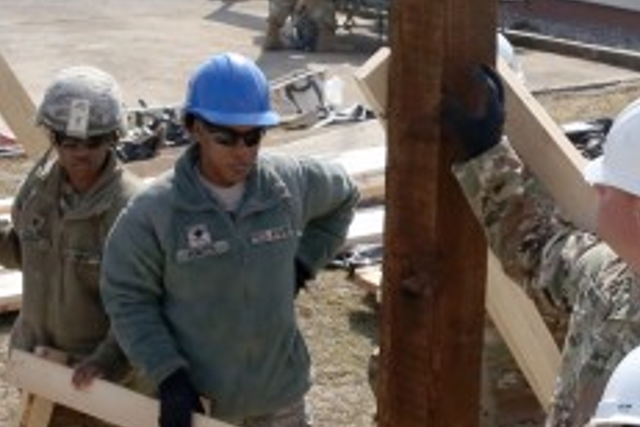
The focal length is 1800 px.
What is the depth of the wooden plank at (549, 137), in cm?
381.0
